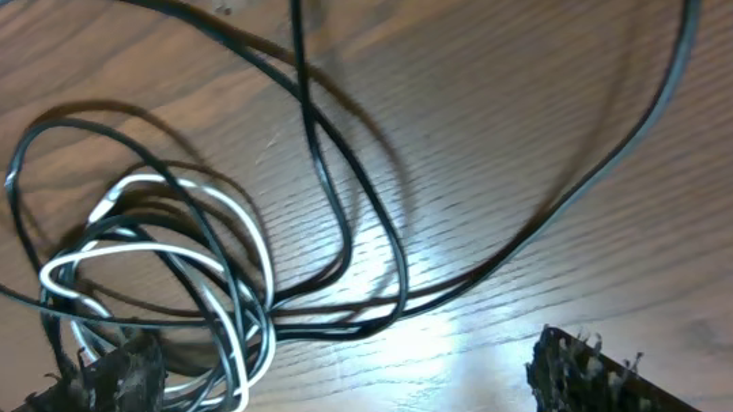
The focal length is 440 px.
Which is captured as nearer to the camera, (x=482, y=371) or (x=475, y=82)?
(x=475, y=82)

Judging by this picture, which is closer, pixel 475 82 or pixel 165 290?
pixel 475 82

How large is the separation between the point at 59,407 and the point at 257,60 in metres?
0.16

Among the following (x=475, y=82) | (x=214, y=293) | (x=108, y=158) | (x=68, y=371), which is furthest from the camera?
(x=68, y=371)

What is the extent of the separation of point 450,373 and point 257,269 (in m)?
0.12

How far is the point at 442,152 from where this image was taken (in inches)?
7.85

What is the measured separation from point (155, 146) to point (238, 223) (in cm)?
5.5

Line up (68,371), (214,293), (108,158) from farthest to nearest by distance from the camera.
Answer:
(68,371) > (214,293) > (108,158)

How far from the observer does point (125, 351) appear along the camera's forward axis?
82 mm

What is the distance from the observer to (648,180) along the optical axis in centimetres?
19.6

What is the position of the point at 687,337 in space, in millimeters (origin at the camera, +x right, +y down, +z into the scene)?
(157, 65, 224)

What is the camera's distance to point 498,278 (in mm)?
220

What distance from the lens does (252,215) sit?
0.720ft

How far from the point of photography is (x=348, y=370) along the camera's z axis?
0.25 meters

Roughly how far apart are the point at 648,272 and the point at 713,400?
0.289 ft

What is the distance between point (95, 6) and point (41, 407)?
0.612ft

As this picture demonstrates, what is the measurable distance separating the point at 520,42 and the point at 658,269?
0.12m

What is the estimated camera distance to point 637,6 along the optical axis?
17.3cm

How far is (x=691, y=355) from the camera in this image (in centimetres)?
22.7

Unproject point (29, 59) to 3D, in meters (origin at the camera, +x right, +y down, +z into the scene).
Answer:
(-0.159, -0.069, 0.198)

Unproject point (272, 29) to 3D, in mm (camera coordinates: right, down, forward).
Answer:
(-40, -74, 185)

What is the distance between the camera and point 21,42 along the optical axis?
0.642 ft
